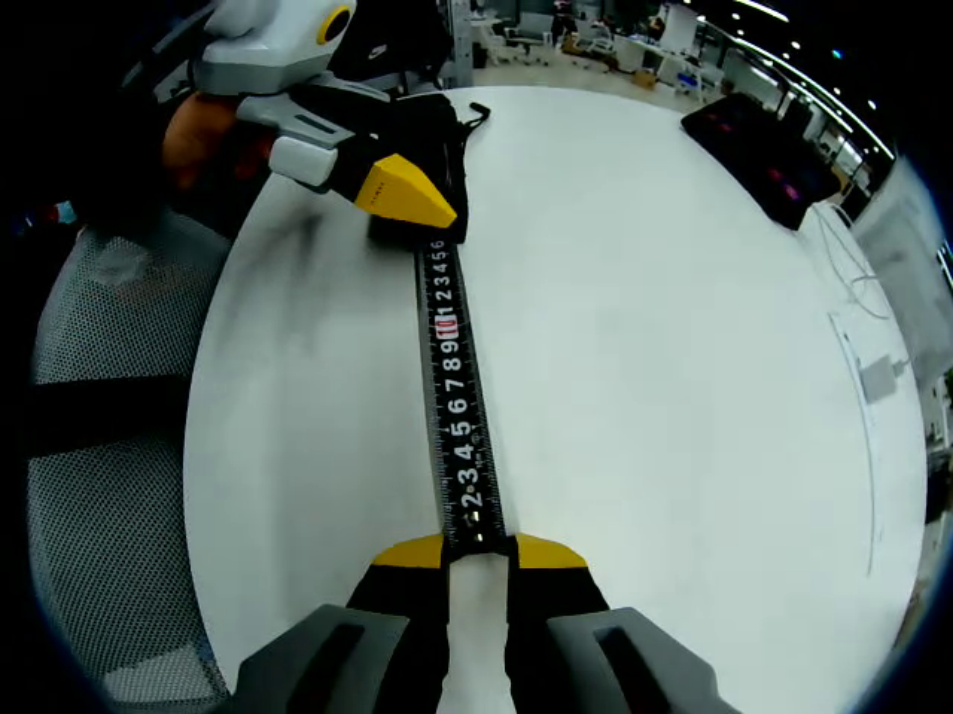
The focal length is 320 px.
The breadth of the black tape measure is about 0.023 m.
